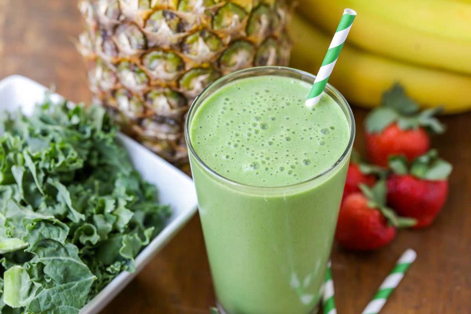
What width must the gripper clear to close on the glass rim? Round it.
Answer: 0.08 metres, roughly.
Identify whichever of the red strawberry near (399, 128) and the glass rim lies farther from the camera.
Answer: That's the red strawberry.
